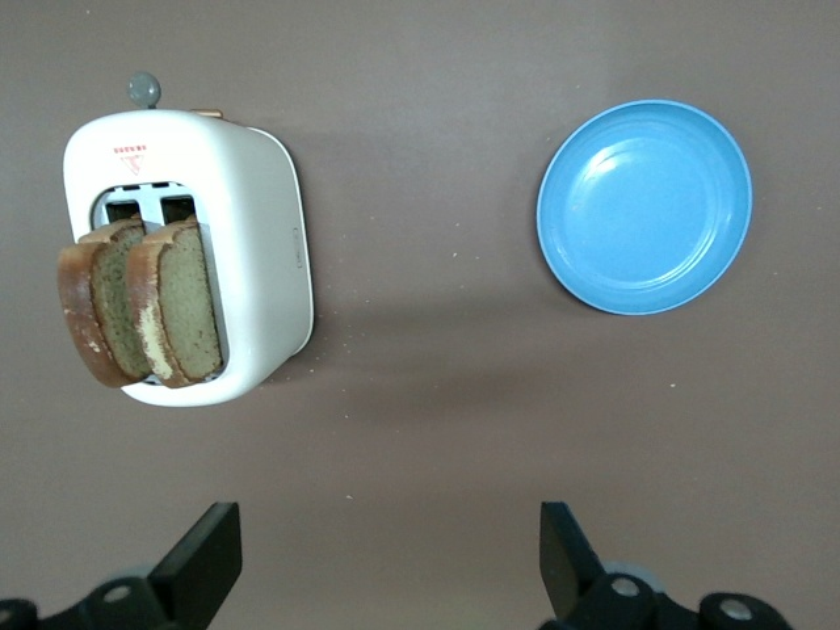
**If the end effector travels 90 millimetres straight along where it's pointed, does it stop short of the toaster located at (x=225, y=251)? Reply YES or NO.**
YES

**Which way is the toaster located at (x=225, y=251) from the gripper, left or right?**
Left

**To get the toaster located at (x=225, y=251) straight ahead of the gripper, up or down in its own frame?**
Up

